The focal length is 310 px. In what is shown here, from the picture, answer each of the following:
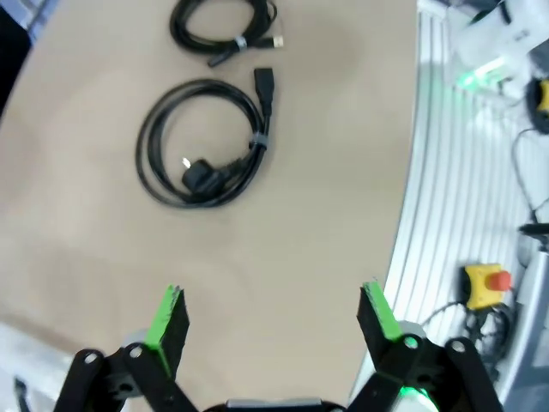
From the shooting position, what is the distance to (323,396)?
352 mm

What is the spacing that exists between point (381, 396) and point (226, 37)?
16.53 inches

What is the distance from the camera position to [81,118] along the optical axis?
346 millimetres

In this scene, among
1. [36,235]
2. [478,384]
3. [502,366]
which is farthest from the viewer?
[502,366]

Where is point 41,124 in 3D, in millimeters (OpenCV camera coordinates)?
(-328, -125, 340)

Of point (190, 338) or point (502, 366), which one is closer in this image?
point (190, 338)

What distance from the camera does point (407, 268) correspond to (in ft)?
1.713

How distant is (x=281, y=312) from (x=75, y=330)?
0.897 feet

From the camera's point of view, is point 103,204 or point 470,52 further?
point 470,52

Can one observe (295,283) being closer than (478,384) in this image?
No

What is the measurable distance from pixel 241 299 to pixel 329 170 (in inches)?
7.30

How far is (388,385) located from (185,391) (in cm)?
35.0

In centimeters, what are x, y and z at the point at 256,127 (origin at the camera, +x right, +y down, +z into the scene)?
(-2.0, -9.8, 35.2)

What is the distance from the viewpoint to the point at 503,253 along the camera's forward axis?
54.6 centimetres

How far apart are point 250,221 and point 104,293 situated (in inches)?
8.05

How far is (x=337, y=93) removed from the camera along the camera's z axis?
0.374 metres

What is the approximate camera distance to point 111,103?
0.350m

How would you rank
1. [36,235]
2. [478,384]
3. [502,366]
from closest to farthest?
[478,384] → [36,235] → [502,366]

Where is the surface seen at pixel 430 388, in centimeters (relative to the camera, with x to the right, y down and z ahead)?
(5.8, 6.6, 9.3)

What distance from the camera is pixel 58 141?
0.342 meters

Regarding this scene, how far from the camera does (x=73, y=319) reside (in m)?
0.332

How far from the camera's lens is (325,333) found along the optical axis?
0.357m

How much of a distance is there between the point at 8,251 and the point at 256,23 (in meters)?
0.470
